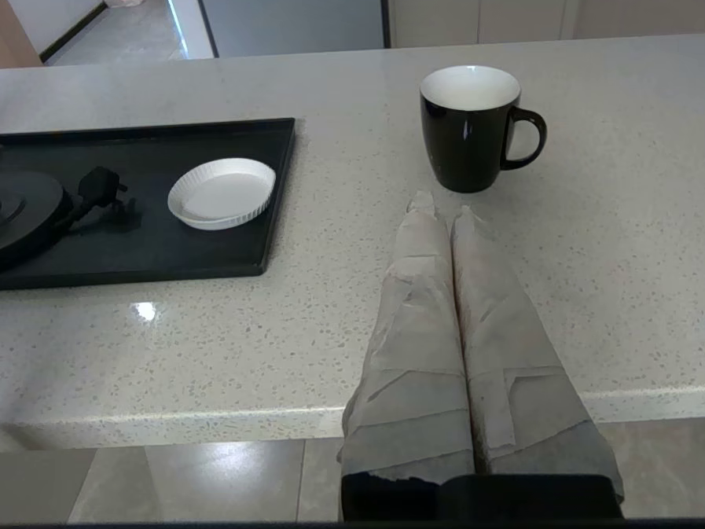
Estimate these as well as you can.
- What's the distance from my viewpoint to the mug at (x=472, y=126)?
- The depth is 418 mm.
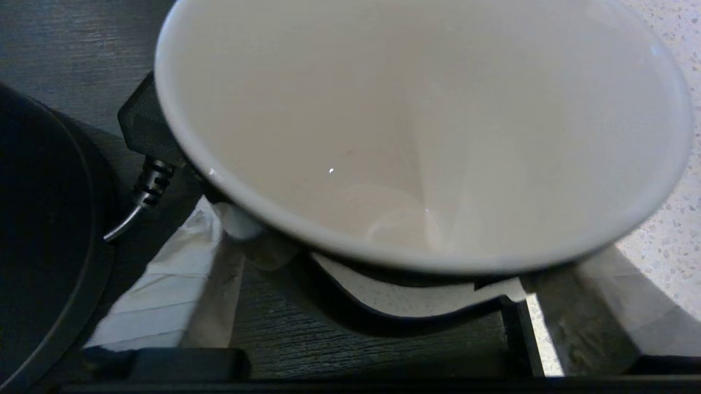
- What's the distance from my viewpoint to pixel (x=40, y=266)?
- The depth is 126 mm.
